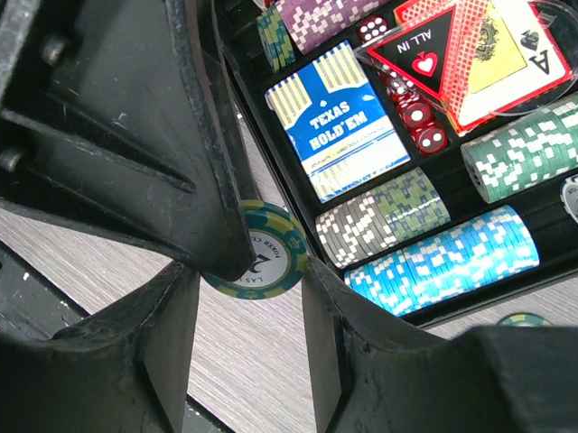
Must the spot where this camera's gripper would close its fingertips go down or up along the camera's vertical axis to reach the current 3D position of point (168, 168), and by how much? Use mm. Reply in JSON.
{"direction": "up", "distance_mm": 31}

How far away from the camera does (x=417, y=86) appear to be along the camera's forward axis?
248 millimetres

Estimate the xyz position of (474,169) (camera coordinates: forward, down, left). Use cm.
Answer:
(23.8, -2.8, -10.9)

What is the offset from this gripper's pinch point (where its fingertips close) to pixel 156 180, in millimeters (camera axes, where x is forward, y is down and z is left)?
(-44, -27, 21)

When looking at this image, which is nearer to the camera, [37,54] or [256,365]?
[37,54]

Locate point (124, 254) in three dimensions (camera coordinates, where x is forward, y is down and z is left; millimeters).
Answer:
(353, 36, 154)

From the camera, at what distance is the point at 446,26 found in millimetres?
242

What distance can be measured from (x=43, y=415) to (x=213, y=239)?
7.6 cm

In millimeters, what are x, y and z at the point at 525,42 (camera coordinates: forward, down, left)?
(235, -101, -136)

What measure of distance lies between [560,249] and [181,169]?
243 mm

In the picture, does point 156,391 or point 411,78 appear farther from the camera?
point 411,78

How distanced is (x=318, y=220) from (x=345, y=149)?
52mm

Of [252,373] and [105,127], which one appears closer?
[105,127]

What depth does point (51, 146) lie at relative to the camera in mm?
93

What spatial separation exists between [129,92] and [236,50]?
212 millimetres

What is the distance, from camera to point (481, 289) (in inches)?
9.90

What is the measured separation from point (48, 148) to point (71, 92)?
1.6 centimetres

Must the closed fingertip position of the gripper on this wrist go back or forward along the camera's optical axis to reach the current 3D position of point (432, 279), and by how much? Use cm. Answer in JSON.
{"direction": "forward", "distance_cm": 9.4}

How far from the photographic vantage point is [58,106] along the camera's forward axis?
0.09 meters

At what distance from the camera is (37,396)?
43 millimetres

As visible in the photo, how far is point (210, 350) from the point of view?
0.34 m

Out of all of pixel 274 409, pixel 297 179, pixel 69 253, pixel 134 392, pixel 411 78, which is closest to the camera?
pixel 134 392

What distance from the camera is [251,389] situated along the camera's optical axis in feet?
1.08

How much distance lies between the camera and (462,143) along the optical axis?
254mm

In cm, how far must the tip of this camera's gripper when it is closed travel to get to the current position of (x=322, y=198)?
13.5

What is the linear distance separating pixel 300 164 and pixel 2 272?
34.7 centimetres

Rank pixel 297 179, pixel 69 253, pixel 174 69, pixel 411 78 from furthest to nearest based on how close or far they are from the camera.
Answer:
pixel 69 253
pixel 297 179
pixel 411 78
pixel 174 69
